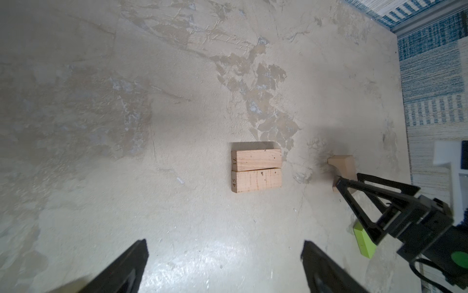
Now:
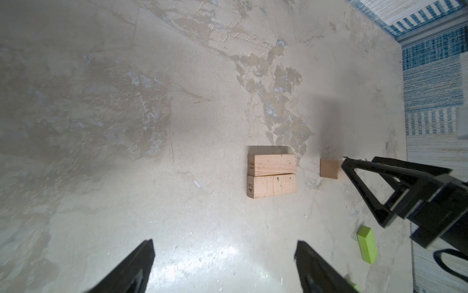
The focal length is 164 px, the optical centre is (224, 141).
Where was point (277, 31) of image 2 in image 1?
[258, 30]
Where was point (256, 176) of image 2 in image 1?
[238, 171]
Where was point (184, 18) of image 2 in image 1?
[163, 25]
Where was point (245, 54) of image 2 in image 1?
[226, 55]
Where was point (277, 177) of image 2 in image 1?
[261, 172]
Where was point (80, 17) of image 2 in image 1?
[63, 31]
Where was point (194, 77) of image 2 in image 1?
[174, 79]
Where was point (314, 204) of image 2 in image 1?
[304, 198]
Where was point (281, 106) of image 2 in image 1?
[264, 103]
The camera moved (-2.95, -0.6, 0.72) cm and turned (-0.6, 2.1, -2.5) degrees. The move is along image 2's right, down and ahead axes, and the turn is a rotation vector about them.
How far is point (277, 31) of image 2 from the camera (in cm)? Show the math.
In image 1: (258, 30)
Lens distortion: small, but non-square pixels can throw off triangulation
Depth by eye ≈ 24.7 cm
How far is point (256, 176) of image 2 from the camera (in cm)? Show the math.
In image 1: (238, 171)
Lens distortion: small
Without the rotation = (238, 171) rotated by (0.6, -2.1, 2.5) degrees = (231, 170)
Disparity in x = 231 - 256 = -25 px
Pixels from centre = 231 - 224 = 7 px
Depth = (focal length · move right - pixels from centre · move ahead) / disparity = (164 · (-2.95) - 7 · 0.72) / (-25) = (-483.8 - 5.04) / (-25) = -488.84 / (-25) = 19.6 cm
